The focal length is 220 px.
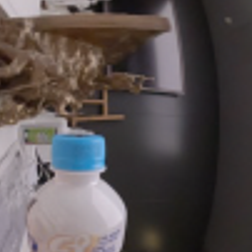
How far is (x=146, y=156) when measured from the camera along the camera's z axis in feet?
8.18

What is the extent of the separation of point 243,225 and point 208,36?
2.46 m

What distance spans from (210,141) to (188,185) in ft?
2.15

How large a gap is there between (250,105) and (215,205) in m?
1.40

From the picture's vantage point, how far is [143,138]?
2.48 meters

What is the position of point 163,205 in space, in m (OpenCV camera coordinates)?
(0.492, 0.952, 2.558)

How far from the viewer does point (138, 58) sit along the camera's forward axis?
2.40 m

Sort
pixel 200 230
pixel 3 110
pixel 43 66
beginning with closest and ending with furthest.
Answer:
pixel 3 110 < pixel 43 66 < pixel 200 230

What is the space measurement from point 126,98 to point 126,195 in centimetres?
110.7

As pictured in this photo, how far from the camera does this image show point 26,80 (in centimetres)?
34.8

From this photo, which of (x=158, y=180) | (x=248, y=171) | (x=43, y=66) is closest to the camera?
(x=43, y=66)

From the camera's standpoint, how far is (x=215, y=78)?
9.019 ft

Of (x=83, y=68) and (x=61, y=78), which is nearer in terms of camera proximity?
(x=61, y=78)

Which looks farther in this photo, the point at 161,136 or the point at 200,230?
the point at 200,230

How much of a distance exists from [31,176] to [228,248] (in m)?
2.58

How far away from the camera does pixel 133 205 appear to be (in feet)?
8.08

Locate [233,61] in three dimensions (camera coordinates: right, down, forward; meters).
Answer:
(1.390, -0.904, 2.413)

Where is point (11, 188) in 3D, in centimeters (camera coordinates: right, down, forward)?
(-29.2, 15.2, 48.6)

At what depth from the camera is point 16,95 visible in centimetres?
45.9

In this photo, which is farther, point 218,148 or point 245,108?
point 218,148

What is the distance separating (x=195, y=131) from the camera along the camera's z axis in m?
2.65

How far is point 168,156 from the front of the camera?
2561mm

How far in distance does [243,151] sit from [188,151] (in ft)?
2.34
